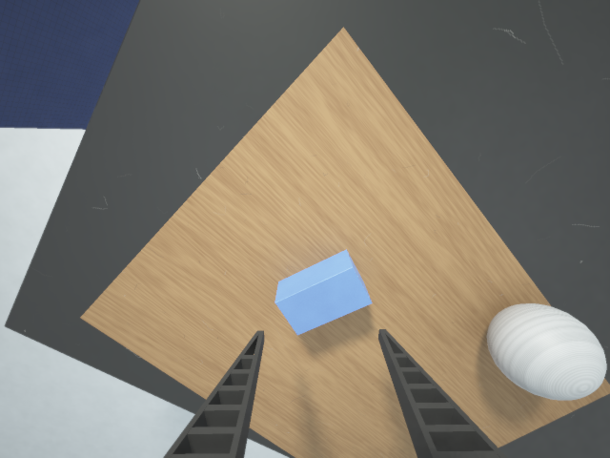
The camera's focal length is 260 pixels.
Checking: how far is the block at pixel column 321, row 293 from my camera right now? 18.5 centimetres
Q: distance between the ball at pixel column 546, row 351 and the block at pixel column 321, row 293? 15.5 centimetres
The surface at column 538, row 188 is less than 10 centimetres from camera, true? no
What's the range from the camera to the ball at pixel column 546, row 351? 17.2 centimetres
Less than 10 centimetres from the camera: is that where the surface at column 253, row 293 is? no
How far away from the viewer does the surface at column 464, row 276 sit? 21.4 centimetres
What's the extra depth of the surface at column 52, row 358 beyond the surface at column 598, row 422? 98.1 centimetres
